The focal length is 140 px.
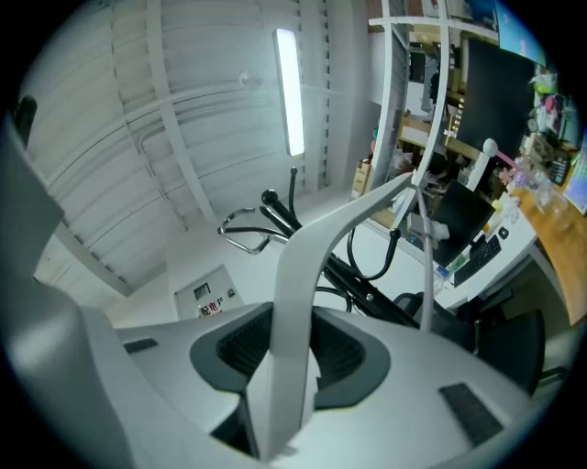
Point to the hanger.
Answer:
(280, 212)

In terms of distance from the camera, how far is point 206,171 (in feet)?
4.066

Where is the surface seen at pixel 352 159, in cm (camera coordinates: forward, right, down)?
(205.0, 101.6, -119.6)

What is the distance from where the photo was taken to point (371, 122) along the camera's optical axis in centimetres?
179.8

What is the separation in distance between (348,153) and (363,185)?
0.958 meters

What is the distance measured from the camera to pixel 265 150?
1.529 m

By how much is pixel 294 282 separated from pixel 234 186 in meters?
1.694

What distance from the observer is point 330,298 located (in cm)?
85.1

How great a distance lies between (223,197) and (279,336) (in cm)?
171.0

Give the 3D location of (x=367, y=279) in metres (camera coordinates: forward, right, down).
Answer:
(0.242, 0.148, 0.096)

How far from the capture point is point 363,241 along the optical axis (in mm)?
1425

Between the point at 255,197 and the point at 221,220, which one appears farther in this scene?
the point at 255,197

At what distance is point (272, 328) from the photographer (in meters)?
0.091

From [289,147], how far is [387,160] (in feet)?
3.806

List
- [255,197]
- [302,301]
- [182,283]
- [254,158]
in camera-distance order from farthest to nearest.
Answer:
[255,197] > [254,158] > [182,283] > [302,301]

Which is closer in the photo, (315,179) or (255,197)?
(255,197)

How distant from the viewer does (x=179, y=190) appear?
3.773 feet

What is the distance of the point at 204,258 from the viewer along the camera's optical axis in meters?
1.086
